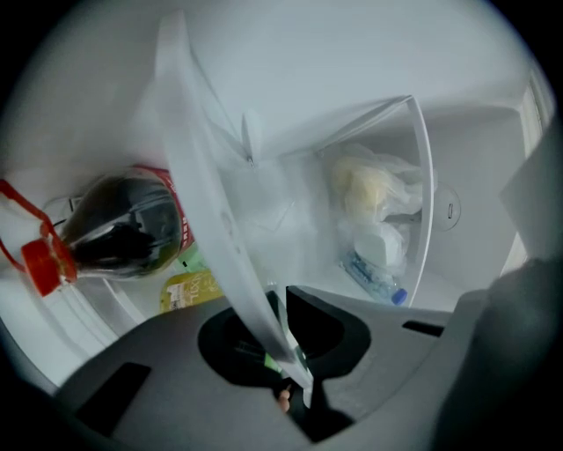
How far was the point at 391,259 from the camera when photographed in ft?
0.714

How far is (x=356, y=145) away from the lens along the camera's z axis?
291mm

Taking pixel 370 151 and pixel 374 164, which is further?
pixel 370 151

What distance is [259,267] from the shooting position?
0.393 m

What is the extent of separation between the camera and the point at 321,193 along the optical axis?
0.378 meters

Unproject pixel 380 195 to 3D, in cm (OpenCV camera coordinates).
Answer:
(19.1, -5.5, 22.1)

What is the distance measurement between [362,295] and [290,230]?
27.8 cm

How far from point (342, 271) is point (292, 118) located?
17.65 inches

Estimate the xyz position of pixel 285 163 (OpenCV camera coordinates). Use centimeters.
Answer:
(1.0, -16.2, 33.6)

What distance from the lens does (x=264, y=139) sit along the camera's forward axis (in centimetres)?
18.0

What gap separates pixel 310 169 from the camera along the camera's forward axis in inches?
13.92

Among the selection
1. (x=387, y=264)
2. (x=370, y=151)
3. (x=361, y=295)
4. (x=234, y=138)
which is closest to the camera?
(x=234, y=138)

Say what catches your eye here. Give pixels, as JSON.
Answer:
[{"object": "cola bottle", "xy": [113, 232]}, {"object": "strip", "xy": [211, 203]}]

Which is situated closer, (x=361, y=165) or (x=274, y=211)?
(x=361, y=165)

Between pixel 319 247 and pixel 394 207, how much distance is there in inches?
9.87

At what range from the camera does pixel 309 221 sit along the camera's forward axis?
39.3cm

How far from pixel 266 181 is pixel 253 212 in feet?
0.299

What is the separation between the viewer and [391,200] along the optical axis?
22.6cm
